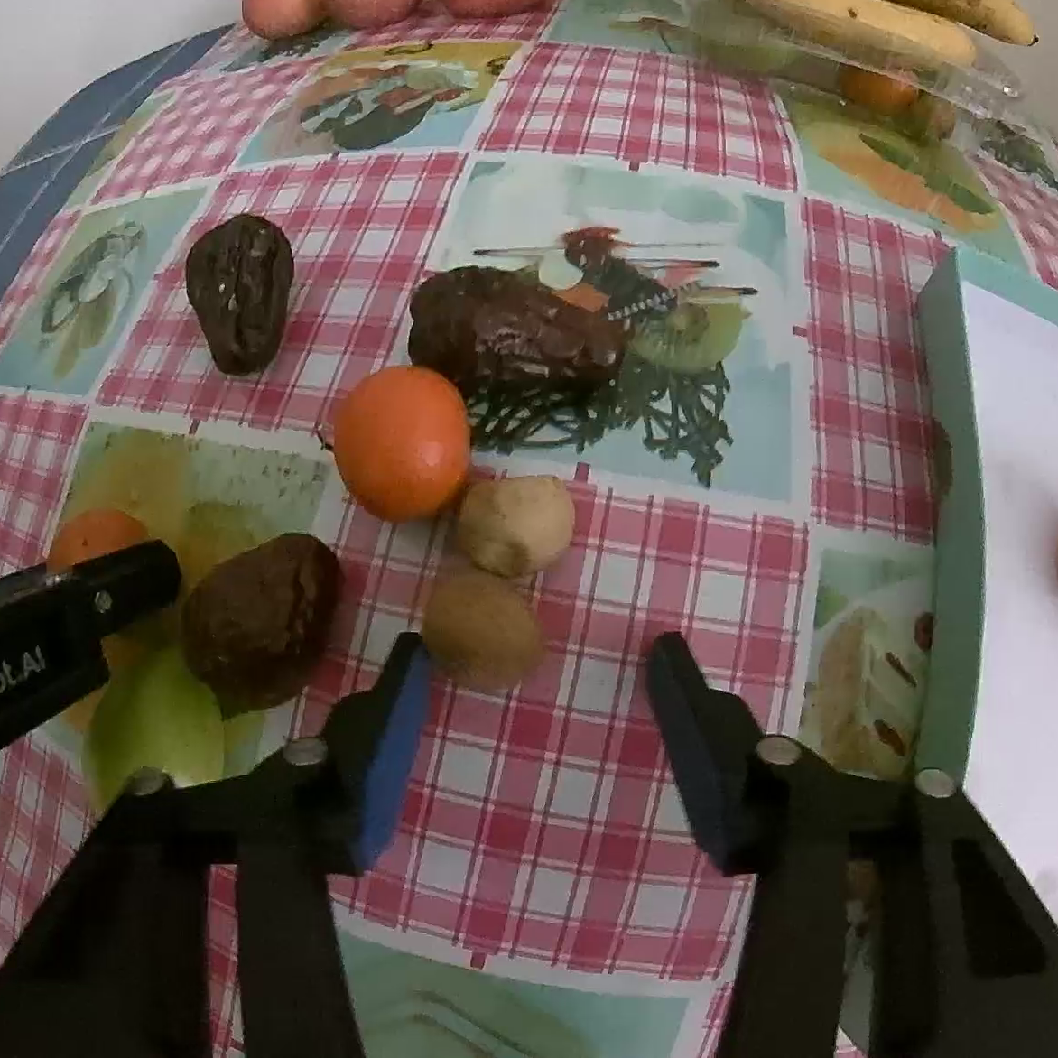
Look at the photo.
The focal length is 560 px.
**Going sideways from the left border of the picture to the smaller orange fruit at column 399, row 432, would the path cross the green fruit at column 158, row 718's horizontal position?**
yes

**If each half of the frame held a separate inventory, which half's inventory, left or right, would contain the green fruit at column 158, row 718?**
left

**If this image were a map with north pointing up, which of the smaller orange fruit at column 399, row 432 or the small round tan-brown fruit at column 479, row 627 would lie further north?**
the smaller orange fruit

